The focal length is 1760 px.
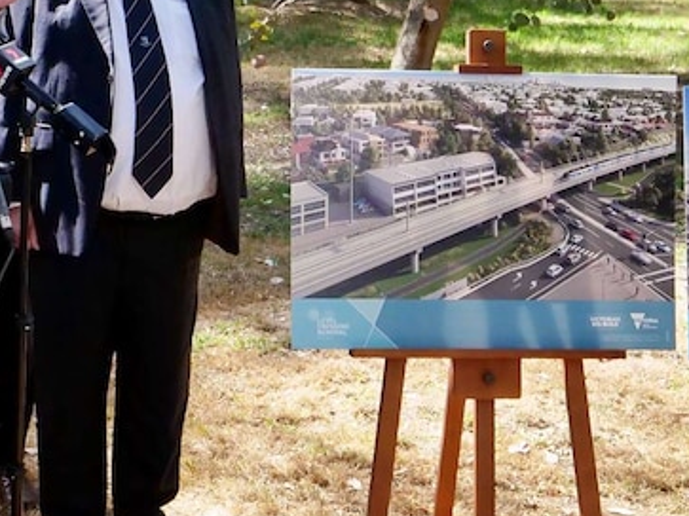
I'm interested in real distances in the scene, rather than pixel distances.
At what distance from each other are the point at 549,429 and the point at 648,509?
2.39ft

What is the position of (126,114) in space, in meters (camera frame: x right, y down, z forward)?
(-0.53, -0.34, 4.20)

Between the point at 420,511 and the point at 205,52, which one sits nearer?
the point at 205,52

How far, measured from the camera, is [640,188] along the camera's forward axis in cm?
420

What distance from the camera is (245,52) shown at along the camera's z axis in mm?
14607

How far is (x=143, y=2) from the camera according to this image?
4262 millimetres

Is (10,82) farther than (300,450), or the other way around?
(300,450)

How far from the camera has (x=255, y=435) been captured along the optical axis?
18.9ft

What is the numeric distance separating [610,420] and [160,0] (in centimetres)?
240

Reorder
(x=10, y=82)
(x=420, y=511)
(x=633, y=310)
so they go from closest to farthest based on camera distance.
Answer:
(x=10, y=82)
(x=633, y=310)
(x=420, y=511)

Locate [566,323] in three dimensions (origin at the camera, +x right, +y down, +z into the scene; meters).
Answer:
(0.51, 0.15, 4.13)

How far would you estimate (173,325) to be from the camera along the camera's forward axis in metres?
4.44

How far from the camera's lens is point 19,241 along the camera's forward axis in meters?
3.42

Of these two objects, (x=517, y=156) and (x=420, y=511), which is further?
(x=420, y=511)

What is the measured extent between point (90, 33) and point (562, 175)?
1185 millimetres

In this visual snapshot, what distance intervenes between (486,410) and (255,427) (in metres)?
1.59

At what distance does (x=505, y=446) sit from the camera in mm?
5649

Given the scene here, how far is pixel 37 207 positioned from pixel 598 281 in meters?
1.38

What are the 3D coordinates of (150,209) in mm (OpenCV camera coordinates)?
(-474, -118, 4281)

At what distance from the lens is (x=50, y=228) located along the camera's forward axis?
4.30 metres

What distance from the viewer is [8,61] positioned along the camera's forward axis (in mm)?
3312

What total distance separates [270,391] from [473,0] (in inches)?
487

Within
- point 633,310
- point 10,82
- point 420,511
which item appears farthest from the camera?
point 420,511
